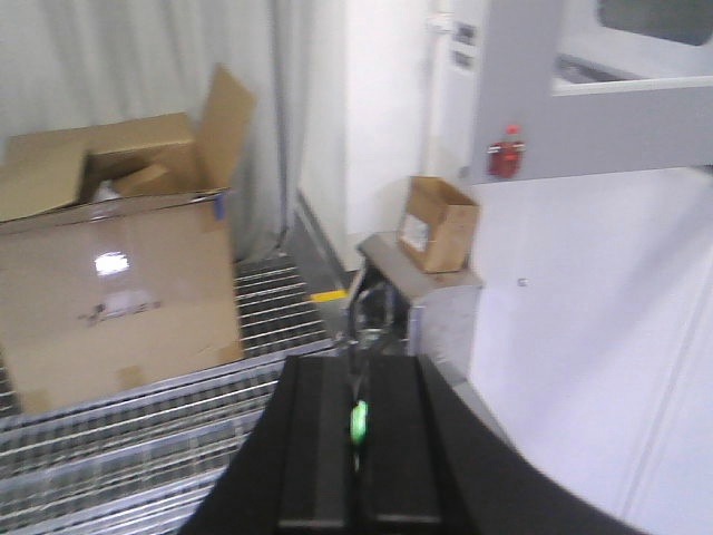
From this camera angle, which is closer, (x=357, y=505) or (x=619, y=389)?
(x=357, y=505)

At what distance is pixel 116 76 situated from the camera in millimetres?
1552

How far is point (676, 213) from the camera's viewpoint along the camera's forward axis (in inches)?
32.52

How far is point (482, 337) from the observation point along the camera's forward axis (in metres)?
1.485

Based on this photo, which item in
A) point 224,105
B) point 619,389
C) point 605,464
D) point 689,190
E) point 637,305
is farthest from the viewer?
point 224,105

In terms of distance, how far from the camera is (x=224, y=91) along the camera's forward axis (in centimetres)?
131.8

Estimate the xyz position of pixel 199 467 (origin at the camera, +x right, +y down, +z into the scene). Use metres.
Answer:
(-0.337, 0.477, 1.199)

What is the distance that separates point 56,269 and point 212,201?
0.328m

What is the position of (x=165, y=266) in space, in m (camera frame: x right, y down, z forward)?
(-0.406, 0.041, 1.180)

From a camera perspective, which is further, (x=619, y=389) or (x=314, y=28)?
(x=314, y=28)

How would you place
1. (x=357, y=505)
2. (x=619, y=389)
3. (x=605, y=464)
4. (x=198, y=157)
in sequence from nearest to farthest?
(x=357, y=505), (x=619, y=389), (x=605, y=464), (x=198, y=157)

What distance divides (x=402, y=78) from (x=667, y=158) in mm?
1077

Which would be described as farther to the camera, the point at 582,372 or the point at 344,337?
the point at 344,337

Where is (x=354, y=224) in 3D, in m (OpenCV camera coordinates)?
(-0.001, -0.078, 1.828)

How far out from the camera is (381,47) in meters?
1.564

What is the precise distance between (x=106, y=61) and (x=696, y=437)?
160.5 cm

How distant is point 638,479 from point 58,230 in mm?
1175

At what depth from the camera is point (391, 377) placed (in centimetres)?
10.9

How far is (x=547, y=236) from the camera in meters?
1.140

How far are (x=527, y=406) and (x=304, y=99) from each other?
1073 millimetres

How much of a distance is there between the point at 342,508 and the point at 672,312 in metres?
0.936

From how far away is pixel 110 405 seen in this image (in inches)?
50.64

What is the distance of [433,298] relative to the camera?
1391 mm
